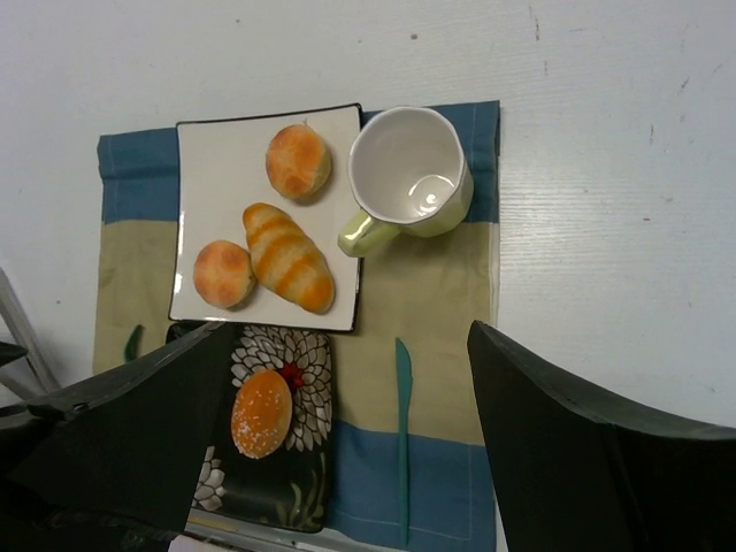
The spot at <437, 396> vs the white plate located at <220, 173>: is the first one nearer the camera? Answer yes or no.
Yes.
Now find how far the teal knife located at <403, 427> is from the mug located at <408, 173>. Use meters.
0.227 meters.
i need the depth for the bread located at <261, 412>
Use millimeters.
409 millimeters.
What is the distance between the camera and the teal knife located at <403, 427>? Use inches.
16.1 inches.
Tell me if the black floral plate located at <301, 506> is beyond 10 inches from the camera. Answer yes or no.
Yes.
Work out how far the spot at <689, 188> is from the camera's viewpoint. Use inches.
13.7 inches.
